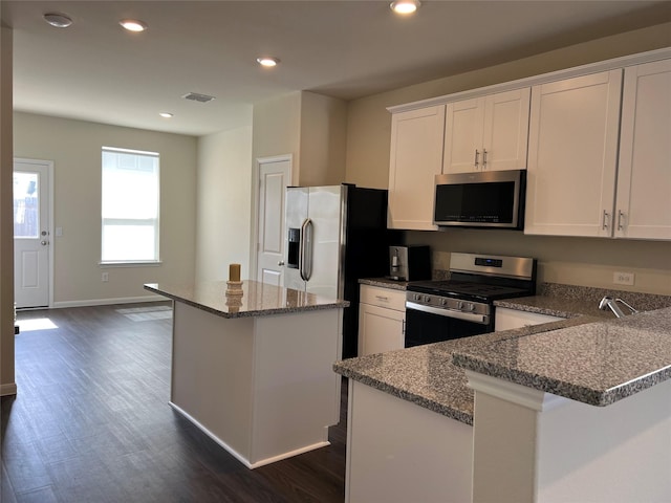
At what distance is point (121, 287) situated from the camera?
753cm

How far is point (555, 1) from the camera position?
9.11 ft

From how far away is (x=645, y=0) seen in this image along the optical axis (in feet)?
8.96

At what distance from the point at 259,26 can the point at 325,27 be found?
434 mm

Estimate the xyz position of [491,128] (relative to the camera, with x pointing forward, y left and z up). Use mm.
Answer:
(3566, -1114, 882)

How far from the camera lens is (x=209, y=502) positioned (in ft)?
7.61

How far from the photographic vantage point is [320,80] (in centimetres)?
448

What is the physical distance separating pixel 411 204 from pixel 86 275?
5259 mm

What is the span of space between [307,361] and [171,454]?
910 millimetres

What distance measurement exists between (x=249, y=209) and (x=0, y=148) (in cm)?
371

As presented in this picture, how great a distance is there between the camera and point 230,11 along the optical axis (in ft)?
10.0

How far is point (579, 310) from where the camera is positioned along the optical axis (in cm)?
296

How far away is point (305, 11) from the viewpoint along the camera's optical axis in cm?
300

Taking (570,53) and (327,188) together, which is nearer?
(570,53)

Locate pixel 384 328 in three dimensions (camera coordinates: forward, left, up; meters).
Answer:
(4.06, -0.40, -0.63)

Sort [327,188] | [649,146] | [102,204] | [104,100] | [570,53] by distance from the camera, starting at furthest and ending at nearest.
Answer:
[102,204] > [104,100] > [327,188] > [570,53] > [649,146]

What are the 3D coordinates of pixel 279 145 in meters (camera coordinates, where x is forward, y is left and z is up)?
(5.18, 0.58, 1.11)

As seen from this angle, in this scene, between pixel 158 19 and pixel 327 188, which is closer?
pixel 158 19

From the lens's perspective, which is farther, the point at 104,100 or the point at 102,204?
the point at 102,204

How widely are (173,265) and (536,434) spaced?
7.71m

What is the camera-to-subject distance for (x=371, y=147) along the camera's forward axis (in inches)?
196

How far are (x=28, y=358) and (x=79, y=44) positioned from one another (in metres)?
2.78

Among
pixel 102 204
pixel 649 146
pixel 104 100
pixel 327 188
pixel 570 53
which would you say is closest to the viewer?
pixel 649 146
